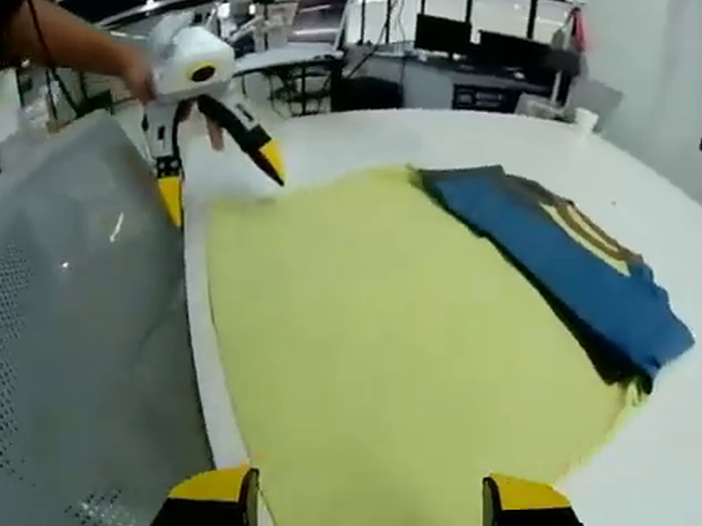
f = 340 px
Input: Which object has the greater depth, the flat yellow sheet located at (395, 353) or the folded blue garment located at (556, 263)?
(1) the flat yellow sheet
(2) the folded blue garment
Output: (2)
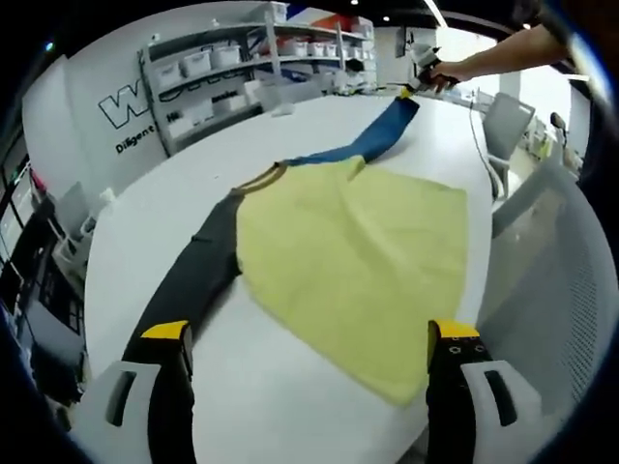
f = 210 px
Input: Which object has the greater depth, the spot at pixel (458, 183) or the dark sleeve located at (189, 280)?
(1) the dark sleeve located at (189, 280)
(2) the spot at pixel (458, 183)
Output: (2)
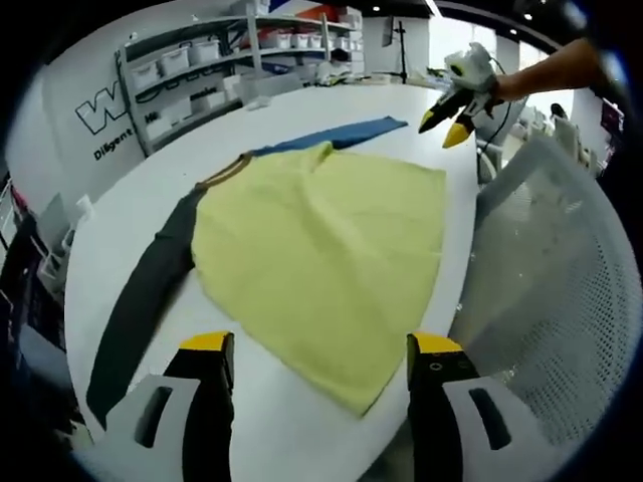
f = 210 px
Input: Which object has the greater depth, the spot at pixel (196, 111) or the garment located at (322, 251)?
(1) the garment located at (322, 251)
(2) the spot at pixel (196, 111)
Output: (2)
